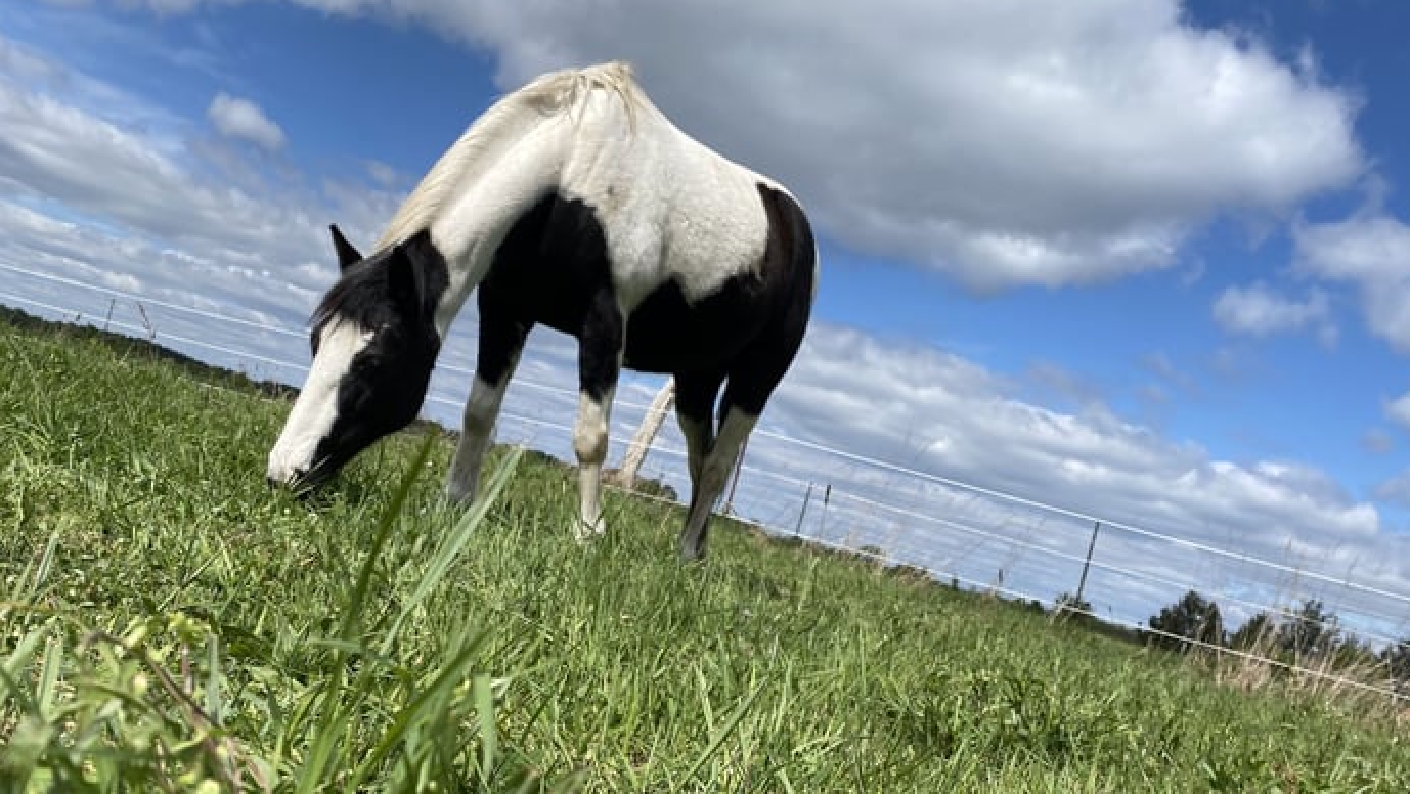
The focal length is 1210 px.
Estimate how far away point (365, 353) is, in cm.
300.7
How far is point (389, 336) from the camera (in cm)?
304.7
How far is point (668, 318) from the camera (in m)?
3.841
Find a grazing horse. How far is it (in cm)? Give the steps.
Pixel: (571, 269)
Opposite edges: (314, 355), (809, 228)
Span in the image = √((809 − 314)² + (355 − 228)²) = 511 px
Actual span ≈ 148.0 cm
Depth = focal length × actual span ÷ span in the image = 1210 × 148.0 ÷ 511 = 350.5 cm
